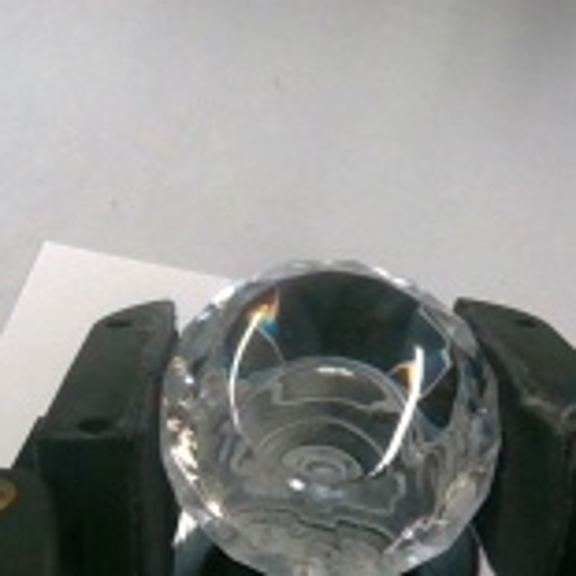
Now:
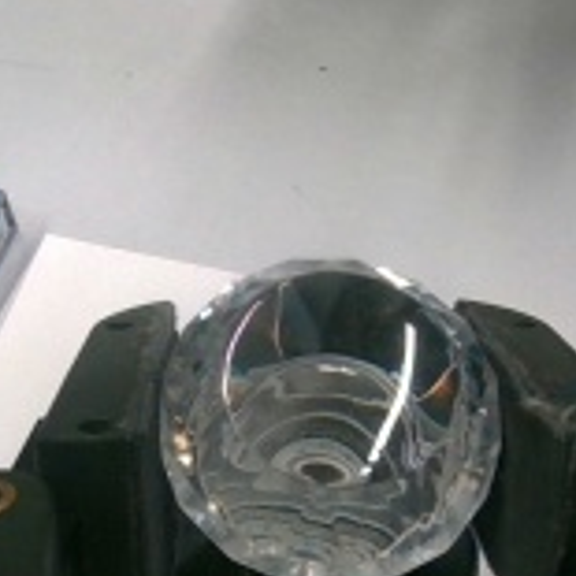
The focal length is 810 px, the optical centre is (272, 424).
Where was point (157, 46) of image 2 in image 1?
out of view
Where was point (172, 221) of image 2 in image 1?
[134, 116]
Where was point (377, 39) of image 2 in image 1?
out of view
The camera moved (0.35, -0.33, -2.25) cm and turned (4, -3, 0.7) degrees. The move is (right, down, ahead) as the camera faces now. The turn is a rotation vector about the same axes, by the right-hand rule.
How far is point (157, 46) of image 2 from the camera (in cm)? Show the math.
Same point in image 1: out of view, so can't triangulate
Depth: about 25.0 cm
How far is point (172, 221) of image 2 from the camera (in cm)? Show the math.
Same point in image 1: (134, 116)
Lens distortion: small
Without the rotation = (134, 116) rotated by (-4, 3, -0.7) degrees = (177, 183)
Disparity in y = 183 - 221 = -38 px
Pixels from centre = 183 - 424 = -241 px
Depth = (focal length * move down - pixels from centre * move ahead) / disparity = (810 * (-0.33) - (-241) * (-2.25)) / (-38) = (-267.3 - 542.25) / (-38) = -809.55 / (-38) = 21.3 cm
